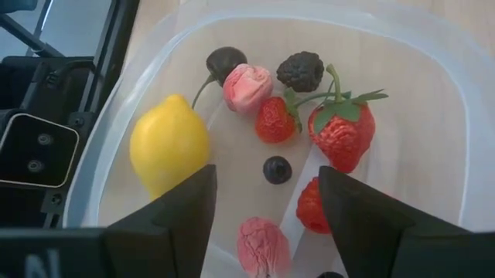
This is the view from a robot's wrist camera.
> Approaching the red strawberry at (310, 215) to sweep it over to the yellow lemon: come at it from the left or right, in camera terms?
right
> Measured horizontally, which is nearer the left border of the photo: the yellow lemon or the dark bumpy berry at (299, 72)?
the yellow lemon
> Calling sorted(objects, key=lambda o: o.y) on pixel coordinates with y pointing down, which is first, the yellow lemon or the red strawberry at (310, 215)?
the yellow lemon
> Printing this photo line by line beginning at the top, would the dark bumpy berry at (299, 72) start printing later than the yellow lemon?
no
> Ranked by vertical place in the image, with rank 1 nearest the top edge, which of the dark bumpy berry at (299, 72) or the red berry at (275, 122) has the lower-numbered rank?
the dark bumpy berry
